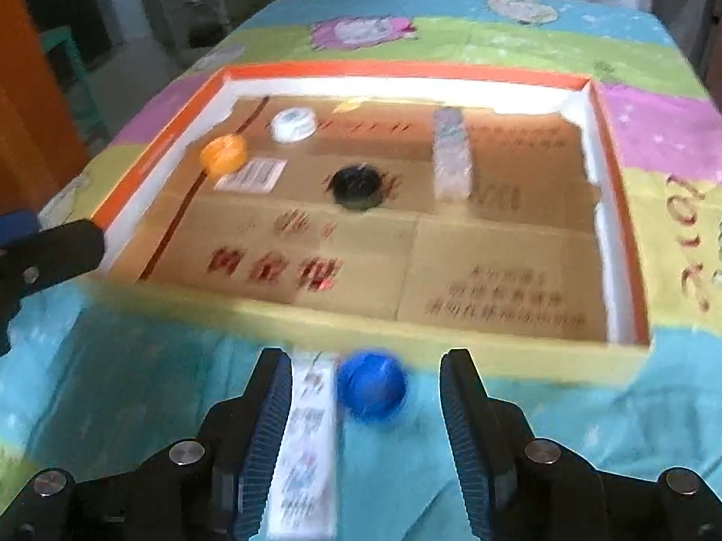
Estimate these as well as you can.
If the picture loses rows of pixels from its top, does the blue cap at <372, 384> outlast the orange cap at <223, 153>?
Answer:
yes
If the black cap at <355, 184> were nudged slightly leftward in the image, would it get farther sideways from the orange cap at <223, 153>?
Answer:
no
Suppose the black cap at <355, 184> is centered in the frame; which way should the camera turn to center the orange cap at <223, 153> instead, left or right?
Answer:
left
